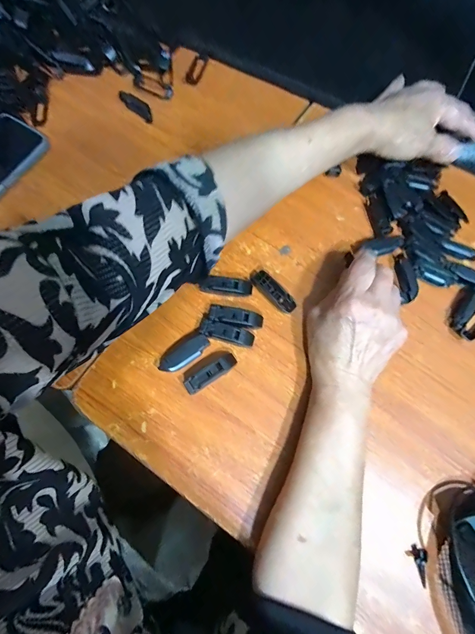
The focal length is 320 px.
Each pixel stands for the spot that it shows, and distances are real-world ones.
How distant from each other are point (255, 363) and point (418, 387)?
17.2cm

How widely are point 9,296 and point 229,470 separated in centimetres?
23.9

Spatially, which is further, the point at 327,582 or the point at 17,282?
the point at 327,582

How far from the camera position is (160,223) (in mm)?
219

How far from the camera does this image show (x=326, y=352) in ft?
0.969

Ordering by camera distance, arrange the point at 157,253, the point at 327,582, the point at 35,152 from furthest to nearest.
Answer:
the point at 35,152 > the point at 327,582 > the point at 157,253

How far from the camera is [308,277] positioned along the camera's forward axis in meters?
0.358

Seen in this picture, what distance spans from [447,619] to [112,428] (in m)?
0.343

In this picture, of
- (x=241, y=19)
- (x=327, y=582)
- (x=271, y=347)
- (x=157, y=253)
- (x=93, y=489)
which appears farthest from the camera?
(x=241, y=19)

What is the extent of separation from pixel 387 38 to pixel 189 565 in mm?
853

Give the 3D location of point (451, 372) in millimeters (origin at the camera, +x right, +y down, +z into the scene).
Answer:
(225, 59, 337)

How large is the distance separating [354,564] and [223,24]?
69.6cm

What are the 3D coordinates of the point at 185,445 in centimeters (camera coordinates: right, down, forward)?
(-5.0, 12.4, 30.8)

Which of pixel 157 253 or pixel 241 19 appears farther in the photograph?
pixel 241 19

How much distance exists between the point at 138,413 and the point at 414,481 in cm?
27.5

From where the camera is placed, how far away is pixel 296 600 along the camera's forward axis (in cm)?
23.3

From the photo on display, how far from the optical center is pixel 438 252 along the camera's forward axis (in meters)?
0.357

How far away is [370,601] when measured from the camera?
0.282m

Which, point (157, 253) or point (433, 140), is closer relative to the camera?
point (157, 253)

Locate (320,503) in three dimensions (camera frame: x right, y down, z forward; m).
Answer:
(0.066, 0.148, 0.255)

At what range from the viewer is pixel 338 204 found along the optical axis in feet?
1.260

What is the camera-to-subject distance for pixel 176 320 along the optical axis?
338 mm

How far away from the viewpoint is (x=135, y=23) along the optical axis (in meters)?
0.445
